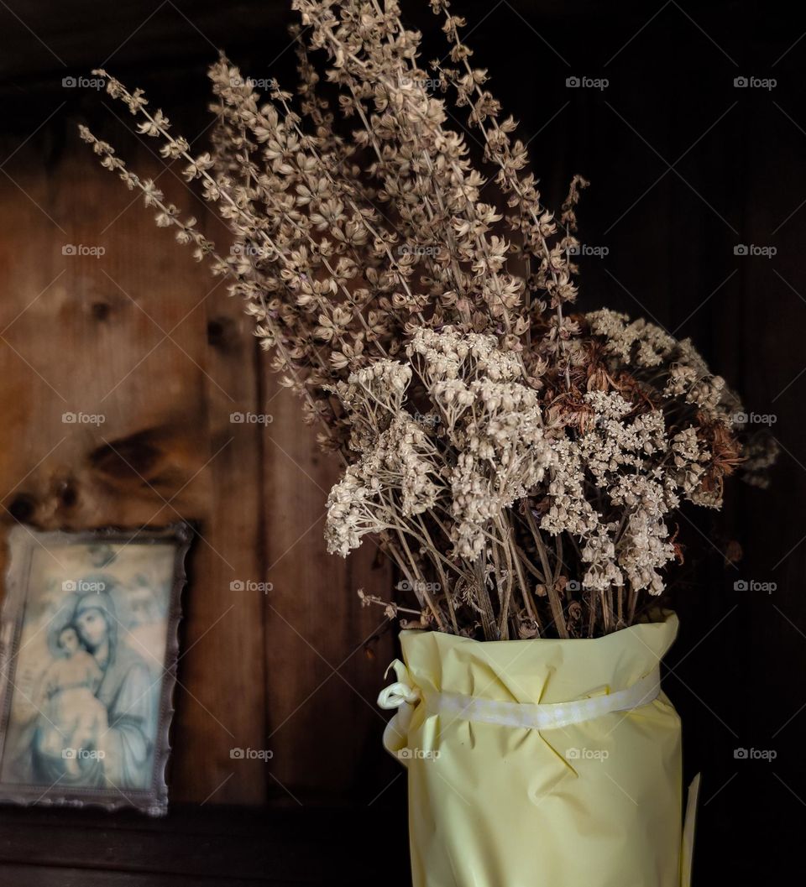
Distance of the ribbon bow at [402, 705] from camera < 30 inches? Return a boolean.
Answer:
True
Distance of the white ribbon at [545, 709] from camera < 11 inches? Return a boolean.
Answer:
False
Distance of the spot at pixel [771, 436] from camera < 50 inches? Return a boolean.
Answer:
True
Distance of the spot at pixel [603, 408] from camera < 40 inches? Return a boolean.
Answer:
True
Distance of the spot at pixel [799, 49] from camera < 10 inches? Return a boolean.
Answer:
False
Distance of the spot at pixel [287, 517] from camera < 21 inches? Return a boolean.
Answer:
False
